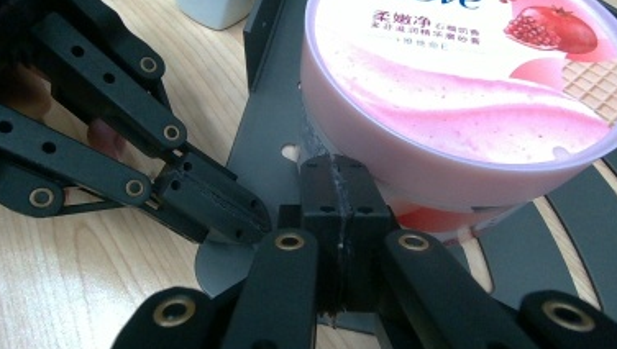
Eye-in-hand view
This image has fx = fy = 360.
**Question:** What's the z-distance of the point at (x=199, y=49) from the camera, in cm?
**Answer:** It's roughly 19.4 centimetres from the lens.

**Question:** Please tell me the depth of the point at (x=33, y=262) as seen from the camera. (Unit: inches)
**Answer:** The camera is 5.2 inches from the point at (x=33, y=262).

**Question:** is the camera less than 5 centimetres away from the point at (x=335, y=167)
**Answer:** no

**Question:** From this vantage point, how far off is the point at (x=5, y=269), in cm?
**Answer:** About 12.9 centimetres.

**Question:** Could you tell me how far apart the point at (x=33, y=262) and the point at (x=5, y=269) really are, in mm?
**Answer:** Estimated: 10 millimetres.

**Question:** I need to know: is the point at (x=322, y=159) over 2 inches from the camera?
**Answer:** yes

